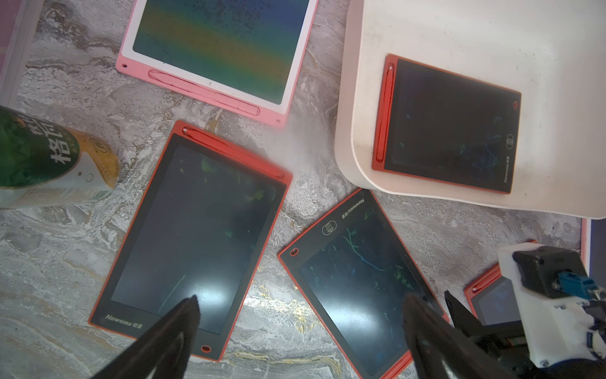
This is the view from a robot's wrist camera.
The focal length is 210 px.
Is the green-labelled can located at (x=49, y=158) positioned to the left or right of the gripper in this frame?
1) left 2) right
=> 1
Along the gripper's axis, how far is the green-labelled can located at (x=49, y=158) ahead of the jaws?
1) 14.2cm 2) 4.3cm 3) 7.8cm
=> 3
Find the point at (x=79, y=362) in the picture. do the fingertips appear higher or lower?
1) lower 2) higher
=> 2
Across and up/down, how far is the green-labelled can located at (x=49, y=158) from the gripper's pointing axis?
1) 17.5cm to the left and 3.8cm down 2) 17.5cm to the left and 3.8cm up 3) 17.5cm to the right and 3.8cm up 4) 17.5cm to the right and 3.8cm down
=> 2
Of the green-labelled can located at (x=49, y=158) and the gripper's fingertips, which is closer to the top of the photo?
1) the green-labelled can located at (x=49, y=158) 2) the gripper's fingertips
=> 1
